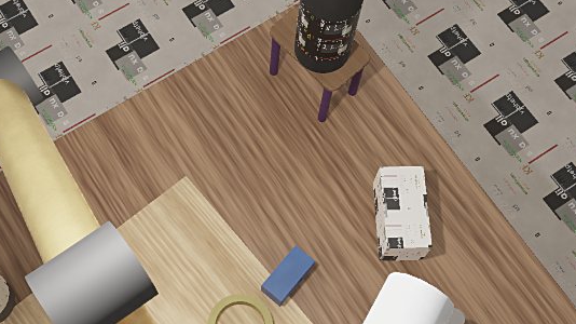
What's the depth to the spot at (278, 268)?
Somewhere near 1.32 m.
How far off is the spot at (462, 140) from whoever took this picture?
Somewhere near 2.41 m.
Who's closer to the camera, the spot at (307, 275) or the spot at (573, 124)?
Closer: the spot at (307, 275)
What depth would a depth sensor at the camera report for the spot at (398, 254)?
Approximately 1.34 m.
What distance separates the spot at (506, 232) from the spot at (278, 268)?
It's about 0.38 m.
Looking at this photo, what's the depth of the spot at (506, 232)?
Roughly 1.41 m.
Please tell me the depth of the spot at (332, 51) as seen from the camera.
Approximately 1.28 m.
